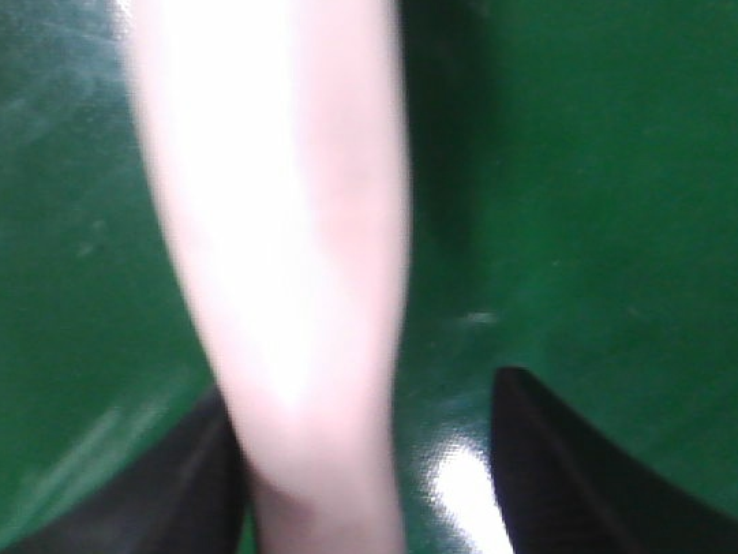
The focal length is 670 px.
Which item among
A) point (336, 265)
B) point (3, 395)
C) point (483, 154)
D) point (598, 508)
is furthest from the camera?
point (3, 395)

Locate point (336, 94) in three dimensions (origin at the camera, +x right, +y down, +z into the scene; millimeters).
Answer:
(-4, -25, 92)

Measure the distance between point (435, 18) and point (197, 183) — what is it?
0.077m

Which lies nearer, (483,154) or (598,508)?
(598,508)

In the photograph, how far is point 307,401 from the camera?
10.5 centimetres

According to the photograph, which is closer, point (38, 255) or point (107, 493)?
point (107, 493)

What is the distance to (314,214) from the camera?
9.4 cm

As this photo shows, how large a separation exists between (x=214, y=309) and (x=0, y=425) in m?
0.111

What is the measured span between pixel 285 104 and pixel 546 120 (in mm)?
83

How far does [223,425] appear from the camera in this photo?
0.101 metres

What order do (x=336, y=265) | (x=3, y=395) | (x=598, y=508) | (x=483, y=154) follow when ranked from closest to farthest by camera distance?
1. (x=598, y=508)
2. (x=336, y=265)
3. (x=483, y=154)
4. (x=3, y=395)

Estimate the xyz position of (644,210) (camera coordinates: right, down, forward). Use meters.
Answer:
(0.064, -0.015, 0.157)

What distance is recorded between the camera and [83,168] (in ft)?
0.519

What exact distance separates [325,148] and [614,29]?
0.289 feet

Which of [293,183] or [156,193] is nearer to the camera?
[293,183]

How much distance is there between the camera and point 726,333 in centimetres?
16.6

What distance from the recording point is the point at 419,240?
0.161m

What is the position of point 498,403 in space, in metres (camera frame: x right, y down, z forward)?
(0.022, 0.021, 0.115)

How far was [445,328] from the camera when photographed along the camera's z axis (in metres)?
0.168

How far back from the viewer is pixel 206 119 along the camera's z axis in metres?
0.092

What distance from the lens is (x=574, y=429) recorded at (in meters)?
0.095

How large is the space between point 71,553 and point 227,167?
0.163ft

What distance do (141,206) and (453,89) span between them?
3.08 inches
